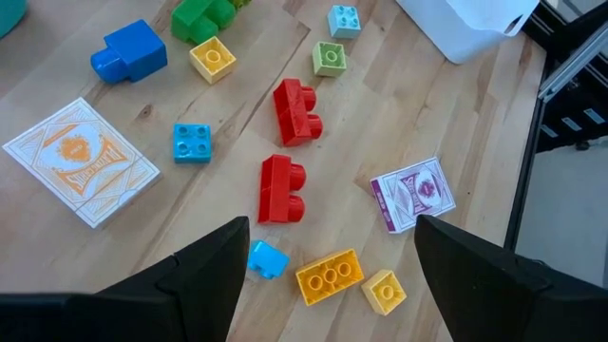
up-down alignment to the yellow block at x=332, y=274, tool frame	Down by 5.4 inches
